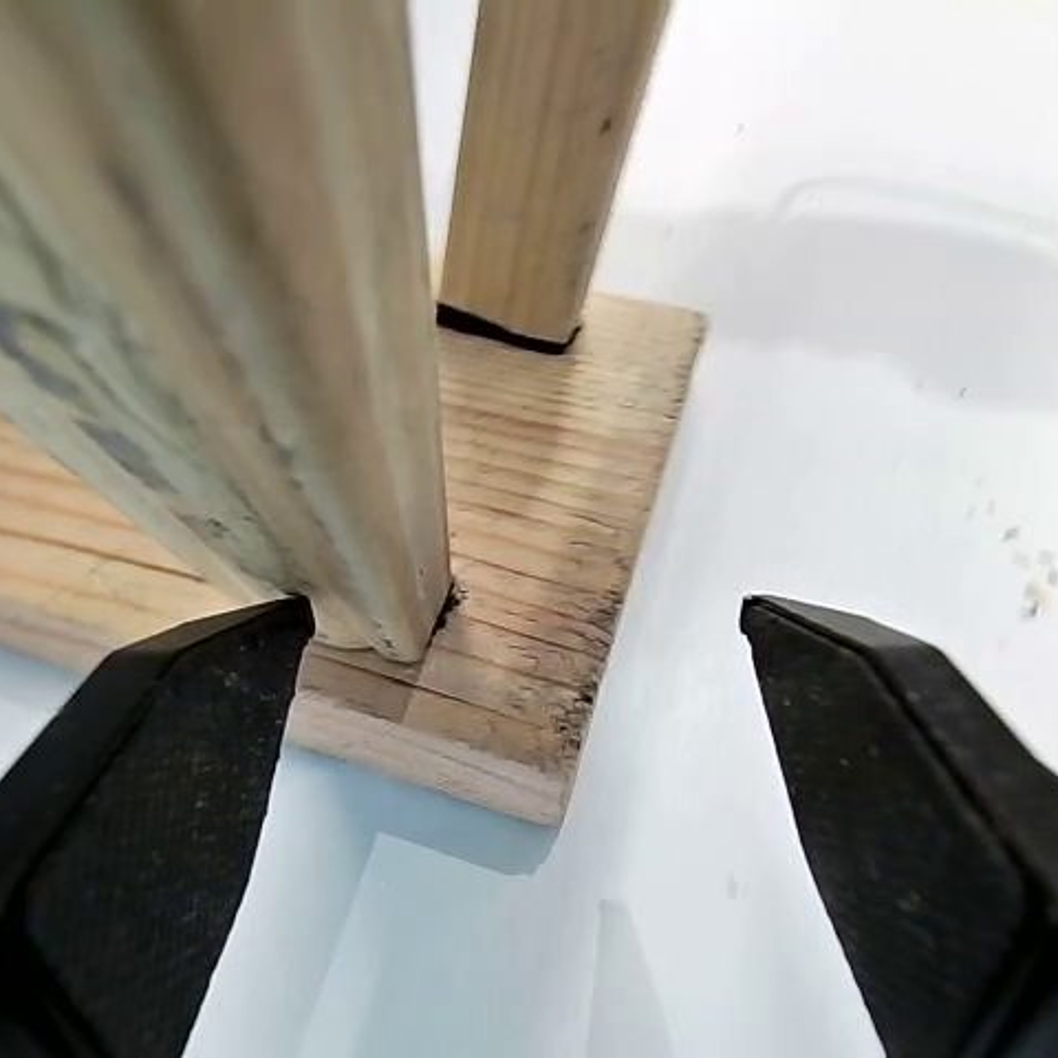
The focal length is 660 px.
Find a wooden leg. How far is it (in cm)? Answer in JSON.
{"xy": [558, 65], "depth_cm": 13.3}
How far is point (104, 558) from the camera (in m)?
0.131
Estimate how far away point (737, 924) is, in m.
0.127
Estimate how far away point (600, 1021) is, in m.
0.117
